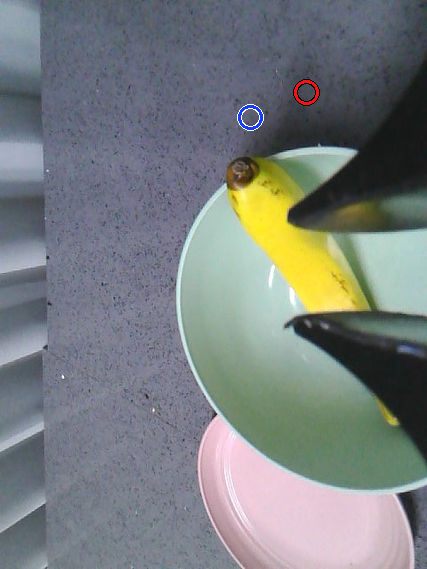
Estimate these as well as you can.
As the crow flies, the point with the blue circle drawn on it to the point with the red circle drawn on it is 50 mm.
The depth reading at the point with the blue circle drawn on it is 351 mm.
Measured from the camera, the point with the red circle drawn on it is 318 mm away.
